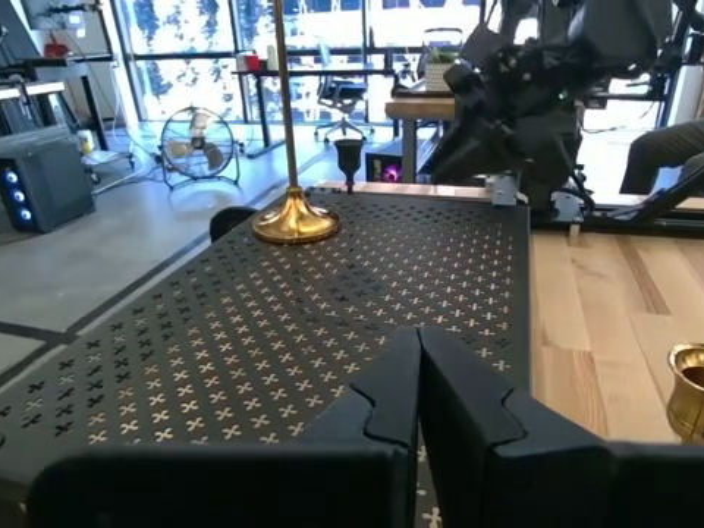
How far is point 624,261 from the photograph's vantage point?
0.623 metres

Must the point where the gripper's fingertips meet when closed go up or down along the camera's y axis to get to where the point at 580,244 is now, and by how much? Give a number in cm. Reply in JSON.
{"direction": "up", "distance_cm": 4.9}

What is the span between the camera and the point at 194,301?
28.5 centimetres

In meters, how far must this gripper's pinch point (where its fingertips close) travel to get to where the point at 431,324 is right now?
0.144

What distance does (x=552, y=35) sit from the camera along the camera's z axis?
0.424m

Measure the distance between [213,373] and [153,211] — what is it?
377.3 cm

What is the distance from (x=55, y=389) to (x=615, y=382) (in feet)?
1.373

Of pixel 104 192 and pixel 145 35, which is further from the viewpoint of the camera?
pixel 145 35

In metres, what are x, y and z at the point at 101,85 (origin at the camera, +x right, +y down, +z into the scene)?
(-2.575, -1.840, 5.022)

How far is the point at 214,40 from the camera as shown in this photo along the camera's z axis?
4.987 m

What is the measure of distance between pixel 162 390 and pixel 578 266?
560mm

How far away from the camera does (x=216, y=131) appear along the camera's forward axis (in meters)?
4.508

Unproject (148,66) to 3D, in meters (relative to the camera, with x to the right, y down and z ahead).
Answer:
(-2.148, -2.093, 5.144)

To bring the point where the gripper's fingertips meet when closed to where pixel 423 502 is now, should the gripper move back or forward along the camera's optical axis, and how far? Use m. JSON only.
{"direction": "forward", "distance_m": 0.047}

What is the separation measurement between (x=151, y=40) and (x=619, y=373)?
18.776 feet

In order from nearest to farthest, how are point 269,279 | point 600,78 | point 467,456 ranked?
point 467,456, point 269,279, point 600,78

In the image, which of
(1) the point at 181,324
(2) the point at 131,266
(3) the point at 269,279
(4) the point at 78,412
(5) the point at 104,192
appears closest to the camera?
(4) the point at 78,412

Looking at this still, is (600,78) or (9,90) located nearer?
(600,78)

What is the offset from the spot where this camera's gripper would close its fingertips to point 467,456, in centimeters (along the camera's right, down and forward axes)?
(0.1, 0.7, -4.3)

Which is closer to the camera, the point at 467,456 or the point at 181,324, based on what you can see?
the point at 467,456

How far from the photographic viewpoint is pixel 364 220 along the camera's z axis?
0.390 meters

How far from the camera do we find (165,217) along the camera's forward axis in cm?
356.5

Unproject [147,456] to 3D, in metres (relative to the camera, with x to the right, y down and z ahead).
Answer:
(-0.015, 0.014, 0.036)

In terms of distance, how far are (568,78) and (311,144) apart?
4903mm

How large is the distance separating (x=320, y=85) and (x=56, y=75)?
92.15 inches

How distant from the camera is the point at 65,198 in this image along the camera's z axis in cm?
358.8

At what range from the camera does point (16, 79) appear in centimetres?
368.9
